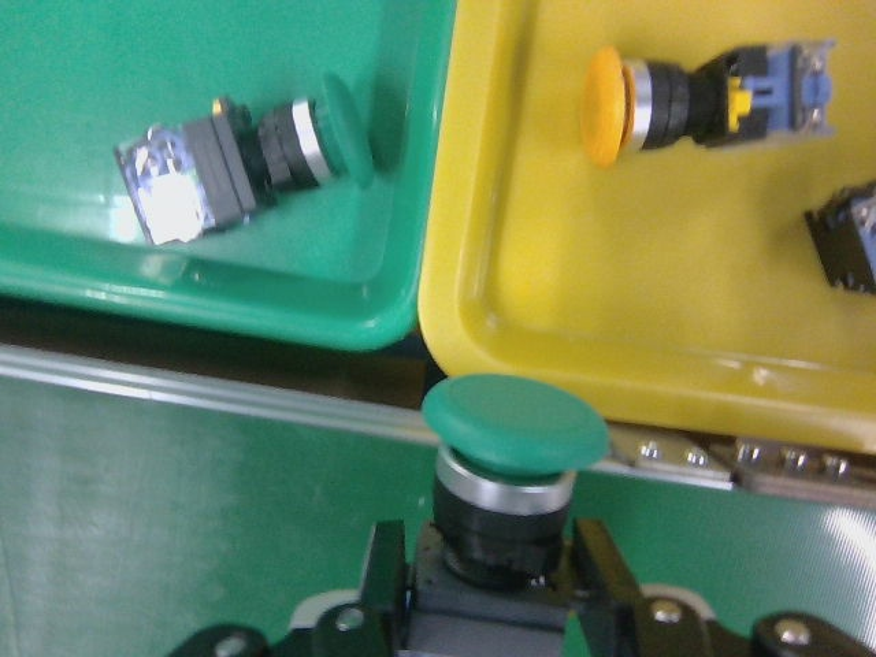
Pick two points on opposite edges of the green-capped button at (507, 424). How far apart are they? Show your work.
Physical span ~ 3.8 cm
Edge pixels: (429, 424), (605, 424)
Span in the image = 605 - 429 = 176 px
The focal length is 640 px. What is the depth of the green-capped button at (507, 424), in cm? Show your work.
Depth = focal length * physical span / span in the image = 640 * 3.8 / 176 = 13.8 cm
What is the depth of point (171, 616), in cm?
19.0
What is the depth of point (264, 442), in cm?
18.2
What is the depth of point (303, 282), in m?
0.238
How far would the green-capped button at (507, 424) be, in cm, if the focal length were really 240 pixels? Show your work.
Depth = focal length * physical span / span in the image = 240 * 3.8 / 176 = 5.2 cm
